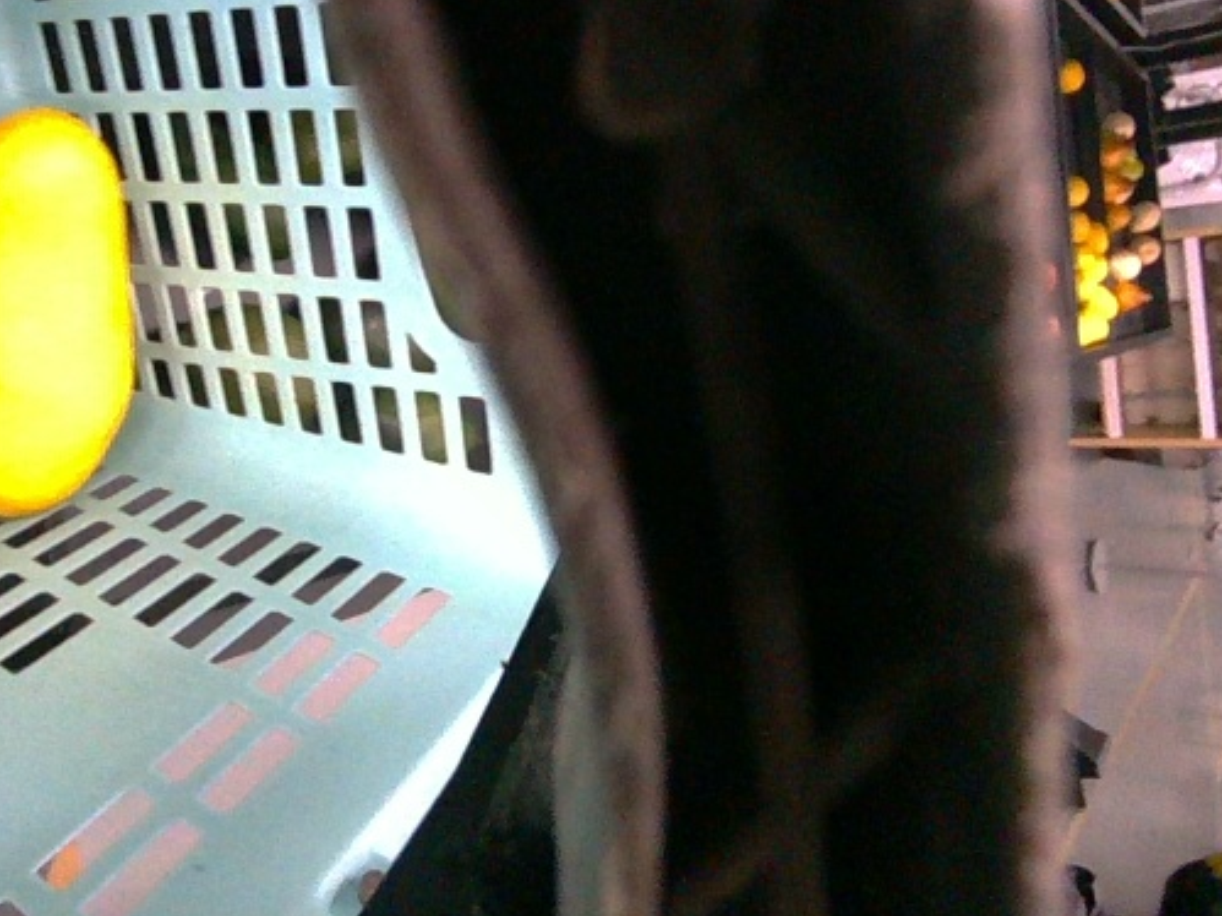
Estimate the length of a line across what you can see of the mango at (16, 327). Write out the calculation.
Actual span ≈ 11.6 cm
Edge pixels: (3, 118), (28, 514)
Span in the image = √((28 − 3)² + (514 − 118)²) = 397 px
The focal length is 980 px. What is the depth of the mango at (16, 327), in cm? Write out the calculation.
Depth = focal length × actual span / span in the image = 980 × 11.6 / 397 = 28.6 cm
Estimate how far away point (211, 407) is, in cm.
32.6
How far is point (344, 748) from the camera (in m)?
0.227
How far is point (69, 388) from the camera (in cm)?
28.1
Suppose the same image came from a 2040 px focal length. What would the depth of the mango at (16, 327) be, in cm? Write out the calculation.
Depth = focal length × actual span / span in the image = 2040 × 11.6 / 397 = 59.6 cm
